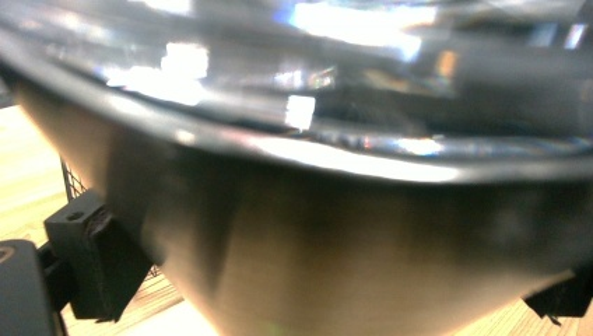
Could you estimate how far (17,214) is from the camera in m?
0.285

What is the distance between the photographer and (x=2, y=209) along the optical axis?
288 millimetres

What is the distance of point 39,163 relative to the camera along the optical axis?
0.324 m

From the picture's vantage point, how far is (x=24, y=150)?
33.5 centimetres

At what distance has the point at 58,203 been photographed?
294mm

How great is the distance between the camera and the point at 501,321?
0.247 m

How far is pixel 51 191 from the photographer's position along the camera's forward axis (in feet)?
0.994
